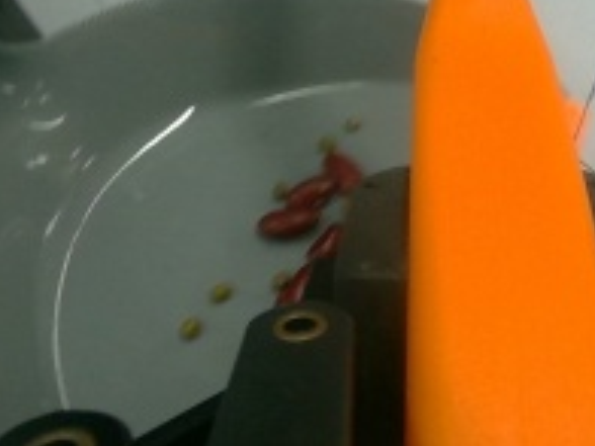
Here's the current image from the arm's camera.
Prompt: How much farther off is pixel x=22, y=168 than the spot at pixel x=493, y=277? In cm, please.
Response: 13.4 cm

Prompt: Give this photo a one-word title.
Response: Beans

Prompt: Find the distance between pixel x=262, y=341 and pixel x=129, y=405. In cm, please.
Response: 11.6 cm

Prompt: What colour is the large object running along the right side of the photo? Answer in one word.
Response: Orange

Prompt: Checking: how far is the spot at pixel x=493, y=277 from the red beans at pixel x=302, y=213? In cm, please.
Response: 12.9 cm

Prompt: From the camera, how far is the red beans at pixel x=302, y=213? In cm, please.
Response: 20.0 cm

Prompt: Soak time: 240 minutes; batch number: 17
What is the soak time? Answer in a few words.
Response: 240 minutes

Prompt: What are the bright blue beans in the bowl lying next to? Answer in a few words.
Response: No blue beans; they're red and green.

